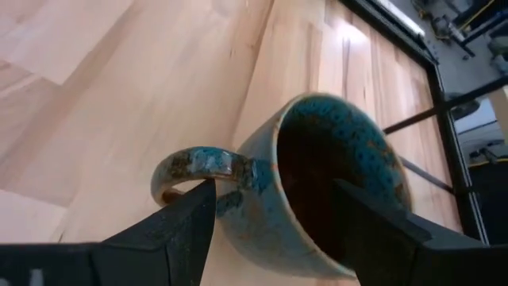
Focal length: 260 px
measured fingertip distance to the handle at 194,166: 4 centimetres
